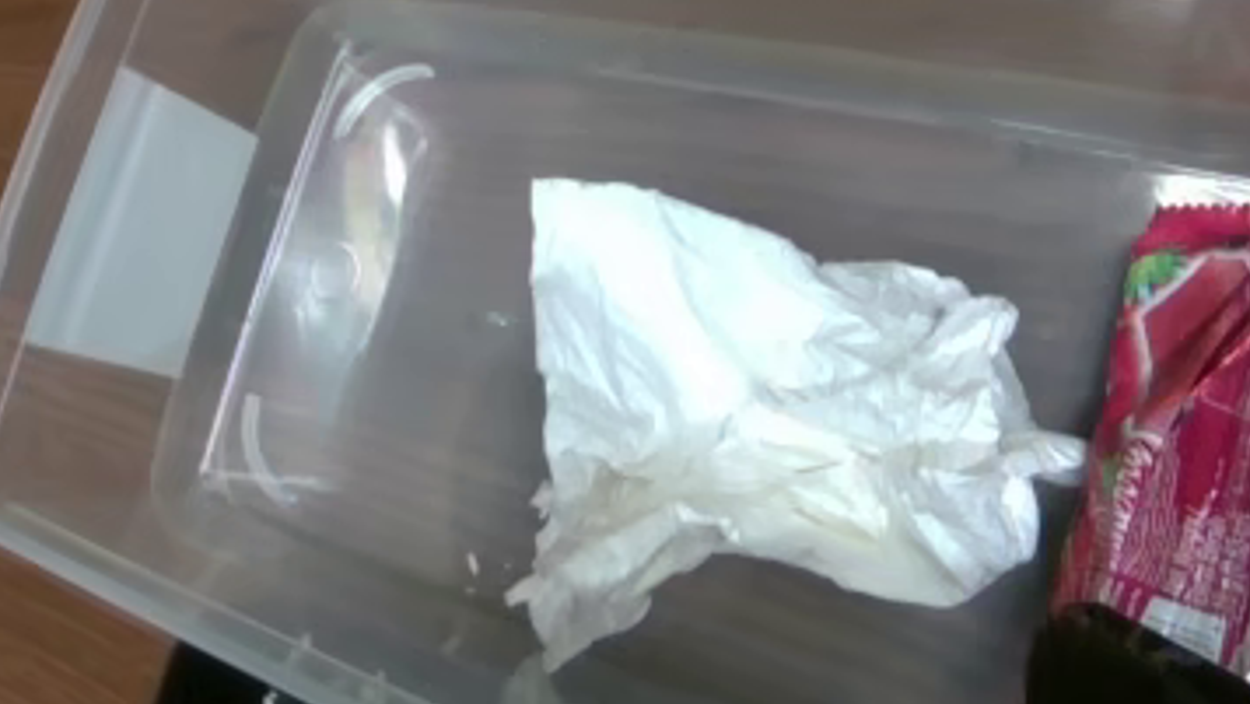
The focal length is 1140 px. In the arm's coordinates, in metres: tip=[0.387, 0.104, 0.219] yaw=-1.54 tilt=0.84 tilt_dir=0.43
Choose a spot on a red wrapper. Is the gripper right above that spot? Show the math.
Red wrapper: pixel (1230, 271)
Spot straight below the gripper: (827, 616)
Gap right in the image: about 0.097 m
Gap up in the image: about 0.075 m
Image right, in the arm's axes = (cos(yaw), sin(yaw)) = (cos(-1.54), sin(-1.54)) = (0.031, -1.000)
Image up, in the arm's axes = (-sin(yaw), cos(yaw)) = (1.000, 0.031)
Move = gap right * image right + gap up * image up = 0.097 * (0.031, -1.000) + 0.075 * (1.000, 0.031) = (0.078, -0.095) m
Goal = tip + move = (0.387, 0.104) + (0.078, -0.095) = (0.465, 0.009) m
Length of the move = sqrt(0.078^2 + (-0.095)^2) = 0.123 m
Lined up (within 0.02 m)? 0.123 >= 0.02, so no
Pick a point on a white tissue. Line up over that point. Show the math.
White tissue: pixel (786, 422)
Spot straight below the gripper: (827, 616)
Gap right in the image: about -0.002 m
Gap up in the image: about 0.045 m
Image right, in the arm's axes = (cos(yaw), sin(yaw)) = (cos(-1.54), sin(-1.54)) = (0.031, -1.000)
Image up, in the arm's axes = (-sin(yaw), cos(yaw)) = (1.000, 0.031)
Move = gap right * image right + gap up * image up = -0.002 * (0.031, -1.000) + 0.045 * (1.000, 0.031) = (0.045, 0.003) m
Goal = tip + move = (0.387, 0.104) + (0.045, 0.003) = (0.432, 0.107) m
Length of the move = sqrt(0.045^2 + 0.003^2) = 0.045 m
Lined up already (within 0.02 m)? 0.045 >= 0.02, so no
